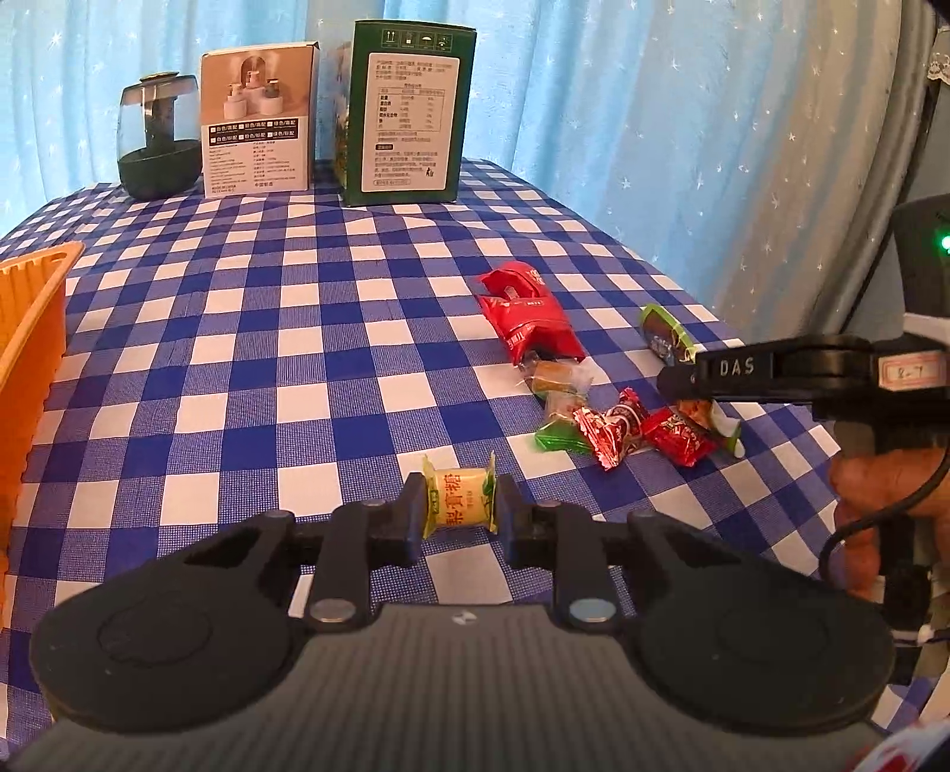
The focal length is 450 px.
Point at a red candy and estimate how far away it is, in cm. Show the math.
Position in the image: (512, 279)
Opposite edges: (481, 281), (541, 278)
Span in pixels = √((541 - 481)² + (281 - 278)²) = 60 px
Physical span ≈ 4.2 cm
Distance from the camera = focal length × physical span / span in pixels = 450 × 4.2 / 60 = 31.5 cm
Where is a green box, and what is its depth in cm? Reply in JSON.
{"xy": [404, 76], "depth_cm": 36.4}
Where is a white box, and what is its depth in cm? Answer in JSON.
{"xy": [259, 92], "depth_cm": 38.5}
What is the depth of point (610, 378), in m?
0.271
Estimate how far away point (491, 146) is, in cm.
71.1
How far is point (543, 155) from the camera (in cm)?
76.7
